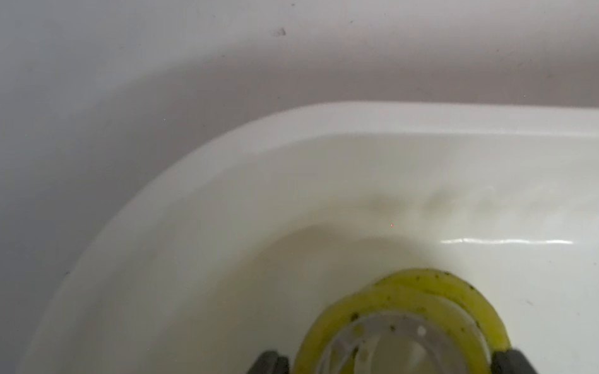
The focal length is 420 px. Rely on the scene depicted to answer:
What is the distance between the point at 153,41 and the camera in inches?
6.23

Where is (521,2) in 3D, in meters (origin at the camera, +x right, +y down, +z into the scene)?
(0.086, -0.067, 0.146)

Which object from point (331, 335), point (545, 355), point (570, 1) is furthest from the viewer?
point (570, 1)

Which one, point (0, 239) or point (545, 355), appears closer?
point (545, 355)

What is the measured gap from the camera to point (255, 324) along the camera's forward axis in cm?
13.6

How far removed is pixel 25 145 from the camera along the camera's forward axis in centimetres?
15.6

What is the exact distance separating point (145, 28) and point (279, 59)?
4.8 cm

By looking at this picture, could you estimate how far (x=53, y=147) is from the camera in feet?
0.51

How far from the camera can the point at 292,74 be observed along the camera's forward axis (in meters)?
0.15

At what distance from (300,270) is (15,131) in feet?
0.33

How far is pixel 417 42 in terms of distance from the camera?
0.15 metres

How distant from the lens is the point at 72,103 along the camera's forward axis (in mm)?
157

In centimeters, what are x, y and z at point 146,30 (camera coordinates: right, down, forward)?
(-5.2, -5.3, 15.9)

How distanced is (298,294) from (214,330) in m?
0.03

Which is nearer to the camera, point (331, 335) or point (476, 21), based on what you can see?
point (331, 335)

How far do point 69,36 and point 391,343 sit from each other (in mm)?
144

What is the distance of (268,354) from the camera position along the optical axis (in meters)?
0.10

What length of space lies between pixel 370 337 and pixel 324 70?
3.50 inches

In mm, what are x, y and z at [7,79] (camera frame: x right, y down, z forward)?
(-94, -35, 161)

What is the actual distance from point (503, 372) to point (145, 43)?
5.72 inches

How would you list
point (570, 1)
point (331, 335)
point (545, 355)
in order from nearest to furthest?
point (331, 335) → point (545, 355) → point (570, 1)

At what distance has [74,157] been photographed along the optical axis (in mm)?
153
